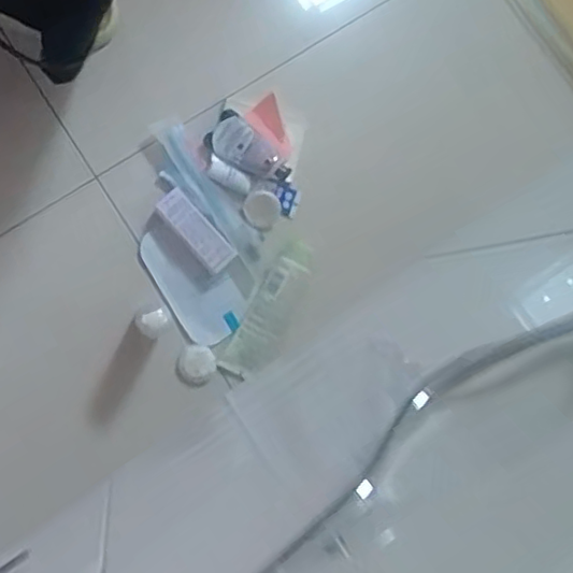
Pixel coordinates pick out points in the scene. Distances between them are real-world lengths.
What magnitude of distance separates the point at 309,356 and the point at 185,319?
139 millimetres

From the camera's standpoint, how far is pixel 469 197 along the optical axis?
112.4cm

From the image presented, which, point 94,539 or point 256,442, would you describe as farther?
point 256,442

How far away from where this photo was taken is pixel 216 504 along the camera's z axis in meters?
0.692

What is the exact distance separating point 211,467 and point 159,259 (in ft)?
0.725

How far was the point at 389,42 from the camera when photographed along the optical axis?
109.7 centimetres

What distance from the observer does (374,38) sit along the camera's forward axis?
3.697 ft

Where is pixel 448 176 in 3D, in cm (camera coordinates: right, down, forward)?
(27.0, -18.9, 113.6)

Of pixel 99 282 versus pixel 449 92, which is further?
pixel 449 92

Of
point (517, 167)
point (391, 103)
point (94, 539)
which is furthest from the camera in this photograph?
point (391, 103)

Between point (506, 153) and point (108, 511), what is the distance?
29.08 inches

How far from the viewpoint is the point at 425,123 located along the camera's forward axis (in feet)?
3.651

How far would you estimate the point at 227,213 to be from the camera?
71.9 cm

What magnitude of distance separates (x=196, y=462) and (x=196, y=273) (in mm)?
195

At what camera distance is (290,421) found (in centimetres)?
72.7

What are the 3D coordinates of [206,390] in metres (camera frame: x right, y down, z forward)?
(-0.089, 0.110, 0.717)

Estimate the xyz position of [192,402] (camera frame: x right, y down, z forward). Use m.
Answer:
(-0.103, 0.122, 0.711)

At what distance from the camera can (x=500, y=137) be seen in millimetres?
994

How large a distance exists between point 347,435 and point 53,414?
310 millimetres

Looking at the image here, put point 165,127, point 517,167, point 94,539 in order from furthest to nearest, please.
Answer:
point 517,167 > point 165,127 > point 94,539

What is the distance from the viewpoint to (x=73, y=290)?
0.699m

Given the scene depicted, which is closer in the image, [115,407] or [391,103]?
[115,407]
